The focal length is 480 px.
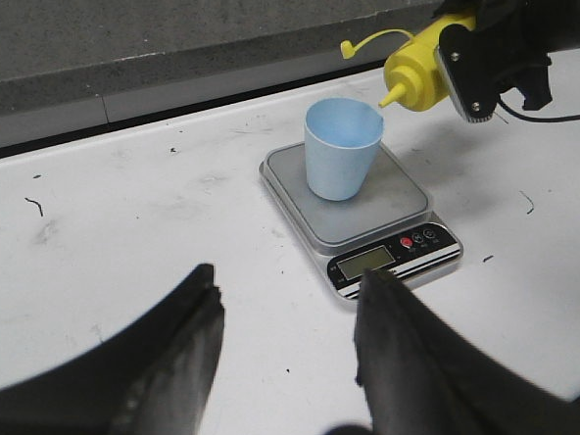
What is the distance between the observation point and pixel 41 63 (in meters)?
0.51

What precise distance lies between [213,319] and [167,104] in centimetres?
54.6

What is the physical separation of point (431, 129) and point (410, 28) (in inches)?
6.81

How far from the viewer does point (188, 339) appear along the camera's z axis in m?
0.09

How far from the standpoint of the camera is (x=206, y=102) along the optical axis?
0.64m

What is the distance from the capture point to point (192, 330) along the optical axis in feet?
0.31

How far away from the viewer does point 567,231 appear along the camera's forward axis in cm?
53.1

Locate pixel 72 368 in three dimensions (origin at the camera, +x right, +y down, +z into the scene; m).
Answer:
(-0.032, 0.022, 0.074)

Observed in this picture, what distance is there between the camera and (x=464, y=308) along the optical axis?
458mm

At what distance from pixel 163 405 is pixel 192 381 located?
0.02 metres

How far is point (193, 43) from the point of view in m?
0.56

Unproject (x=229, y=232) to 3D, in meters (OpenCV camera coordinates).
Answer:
(-0.062, 0.016, 0.500)

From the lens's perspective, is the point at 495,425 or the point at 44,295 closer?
the point at 495,425

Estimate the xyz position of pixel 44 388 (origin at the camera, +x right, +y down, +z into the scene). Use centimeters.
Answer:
(-3.3, 2.3, 6.8)

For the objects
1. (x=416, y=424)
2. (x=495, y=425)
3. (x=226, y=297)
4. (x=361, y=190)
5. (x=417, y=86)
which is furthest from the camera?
(x=361, y=190)

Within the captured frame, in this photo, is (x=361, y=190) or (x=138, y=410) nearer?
(x=138, y=410)

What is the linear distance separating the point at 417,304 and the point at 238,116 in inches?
22.01

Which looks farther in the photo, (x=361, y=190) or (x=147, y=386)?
(x=361, y=190)

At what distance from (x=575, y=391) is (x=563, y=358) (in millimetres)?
29

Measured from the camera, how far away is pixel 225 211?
51.9cm

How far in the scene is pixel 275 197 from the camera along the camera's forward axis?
20.11 inches

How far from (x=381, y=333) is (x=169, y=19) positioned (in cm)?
58.4

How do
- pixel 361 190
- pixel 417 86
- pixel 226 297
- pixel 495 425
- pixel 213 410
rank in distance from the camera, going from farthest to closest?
pixel 361 190
pixel 226 297
pixel 417 86
pixel 213 410
pixel 495 425
